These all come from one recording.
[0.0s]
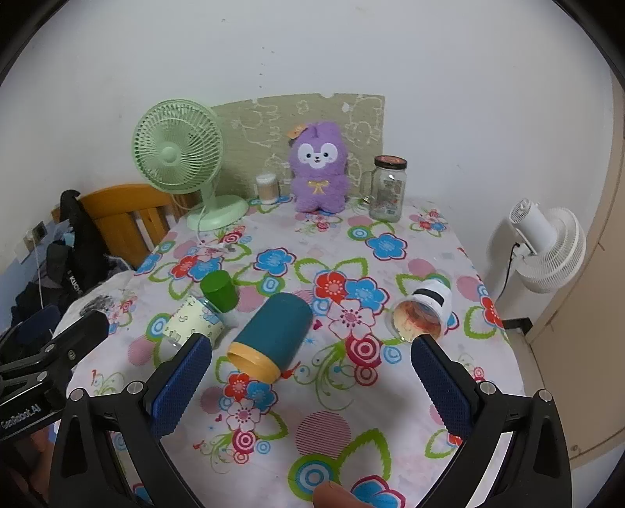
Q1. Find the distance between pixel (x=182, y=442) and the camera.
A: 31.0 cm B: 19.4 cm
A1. B: 19.4 cm

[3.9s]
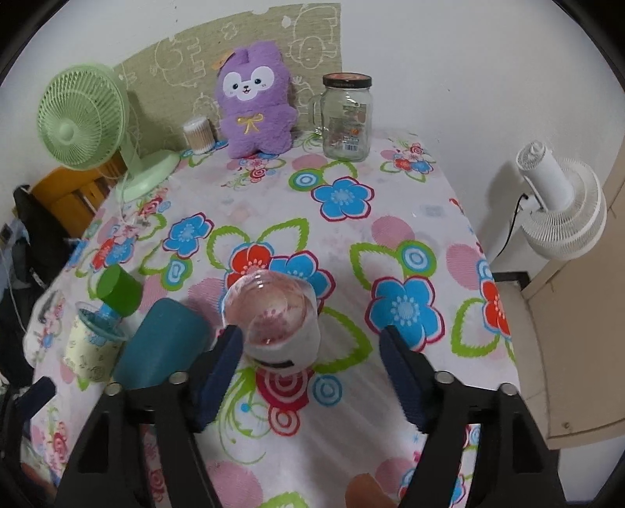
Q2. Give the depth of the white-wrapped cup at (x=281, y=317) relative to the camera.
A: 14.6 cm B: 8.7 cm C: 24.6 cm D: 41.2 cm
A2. A: 14.6 cm

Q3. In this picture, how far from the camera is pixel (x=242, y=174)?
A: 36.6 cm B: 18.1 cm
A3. A: 36.6 cm

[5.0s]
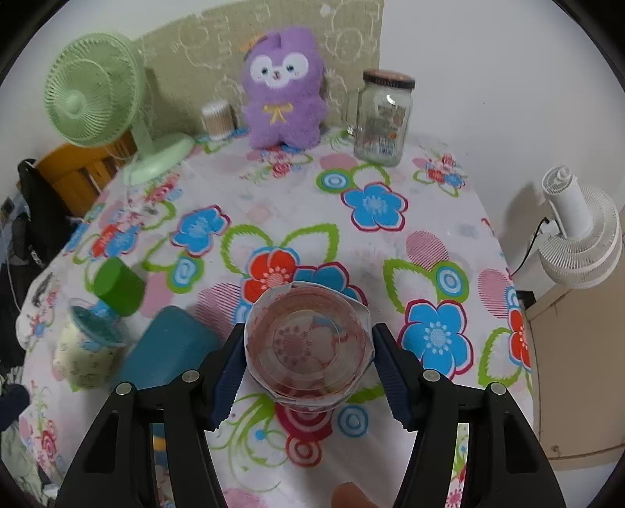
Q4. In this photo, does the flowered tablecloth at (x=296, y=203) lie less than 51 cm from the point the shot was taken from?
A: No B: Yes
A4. B: Yes

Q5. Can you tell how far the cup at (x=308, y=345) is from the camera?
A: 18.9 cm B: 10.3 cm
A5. B: 10.3 cm

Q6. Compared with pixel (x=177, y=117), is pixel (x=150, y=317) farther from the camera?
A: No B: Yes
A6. A: No

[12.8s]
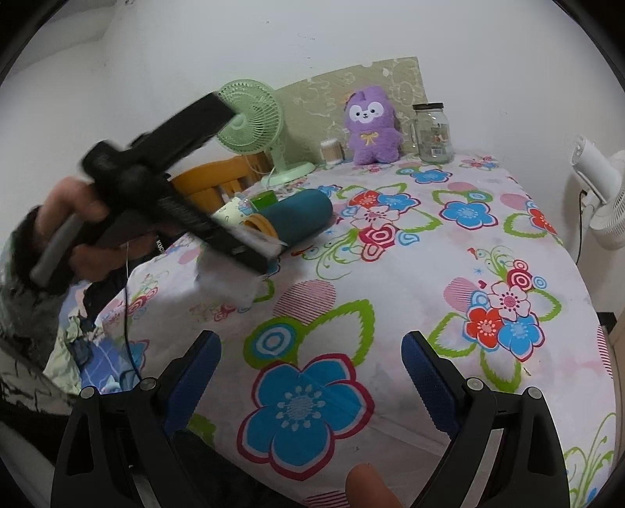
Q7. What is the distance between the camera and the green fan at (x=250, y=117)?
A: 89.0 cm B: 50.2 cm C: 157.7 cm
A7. B: 50.2 cm

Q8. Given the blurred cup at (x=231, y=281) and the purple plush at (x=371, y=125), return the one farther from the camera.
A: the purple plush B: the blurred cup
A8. A: the purple plush

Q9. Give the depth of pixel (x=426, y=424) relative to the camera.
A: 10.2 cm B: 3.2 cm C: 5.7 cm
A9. A: 10.2 cm

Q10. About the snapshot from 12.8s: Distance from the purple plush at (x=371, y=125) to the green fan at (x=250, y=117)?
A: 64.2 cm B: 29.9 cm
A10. B: 29.9 cm

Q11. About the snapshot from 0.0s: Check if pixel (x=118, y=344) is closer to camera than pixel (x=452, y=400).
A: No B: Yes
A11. A: No

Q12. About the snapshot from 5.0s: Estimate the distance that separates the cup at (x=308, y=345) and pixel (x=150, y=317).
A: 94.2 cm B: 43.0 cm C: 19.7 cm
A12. C: 19.7 cm

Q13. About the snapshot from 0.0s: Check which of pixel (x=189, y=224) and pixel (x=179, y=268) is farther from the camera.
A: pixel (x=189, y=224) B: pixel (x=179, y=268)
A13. A: pixel (x=189, y=224)

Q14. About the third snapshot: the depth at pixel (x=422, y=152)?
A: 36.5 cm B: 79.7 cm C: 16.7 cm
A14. A: 36.5 cm

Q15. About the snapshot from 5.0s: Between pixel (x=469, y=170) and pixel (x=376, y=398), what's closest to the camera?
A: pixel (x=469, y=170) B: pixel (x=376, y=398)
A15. B: pixel (x=376, y=398)

